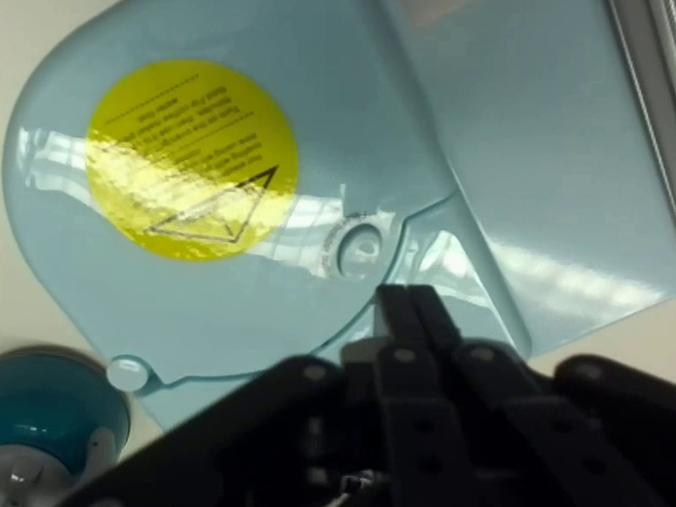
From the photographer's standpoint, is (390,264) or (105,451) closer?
(390,264)

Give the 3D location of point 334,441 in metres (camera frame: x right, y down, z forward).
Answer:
(-0.001, 0.036, 0.124)

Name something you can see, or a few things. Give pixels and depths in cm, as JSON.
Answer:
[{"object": "small round button-like dimple", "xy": [360, 249], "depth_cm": 21.1}, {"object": "teal kettle", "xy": [43, 406], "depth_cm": 42.8}, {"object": "large yellow sticker", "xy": [191, 160], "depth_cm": 19.2}]

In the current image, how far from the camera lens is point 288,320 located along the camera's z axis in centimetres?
22.1

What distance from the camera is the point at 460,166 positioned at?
0.680 ft

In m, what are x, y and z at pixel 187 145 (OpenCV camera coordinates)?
(-0.045, -0.032, 0.189)

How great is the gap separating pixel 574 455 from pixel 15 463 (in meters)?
0.421

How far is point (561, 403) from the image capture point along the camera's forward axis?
108 mm

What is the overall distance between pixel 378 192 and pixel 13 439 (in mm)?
345

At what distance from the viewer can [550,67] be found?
196mm

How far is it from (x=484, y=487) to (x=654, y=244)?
0.530 ft

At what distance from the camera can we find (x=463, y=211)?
0.213 meters

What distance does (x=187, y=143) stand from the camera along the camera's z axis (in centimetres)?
18.9

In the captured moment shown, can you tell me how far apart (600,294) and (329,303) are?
3.79 inches

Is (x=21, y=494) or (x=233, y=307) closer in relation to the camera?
(x=233, y=307)

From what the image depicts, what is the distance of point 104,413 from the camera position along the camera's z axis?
45.6 cm

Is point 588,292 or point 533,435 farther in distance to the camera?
point 588,292

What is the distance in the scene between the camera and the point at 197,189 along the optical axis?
196mm
